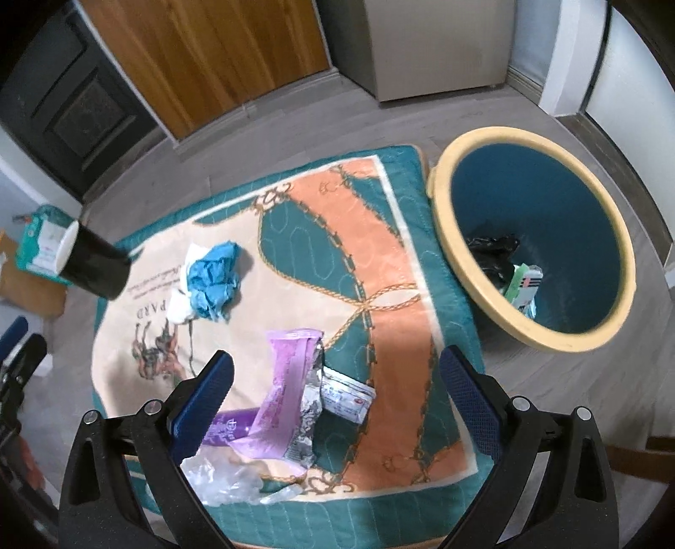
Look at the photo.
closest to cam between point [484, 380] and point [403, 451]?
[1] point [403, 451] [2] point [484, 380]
[2] point [484, 380]
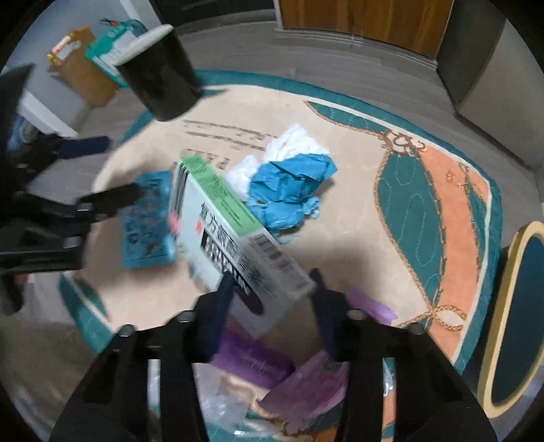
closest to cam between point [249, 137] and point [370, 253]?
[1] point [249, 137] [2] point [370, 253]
[2] point [370, 253]
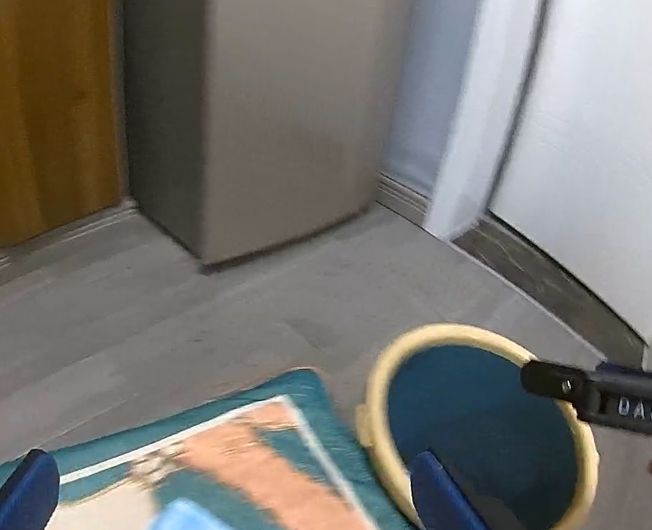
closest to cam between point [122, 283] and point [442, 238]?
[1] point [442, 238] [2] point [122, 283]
[2] point [122, 283]
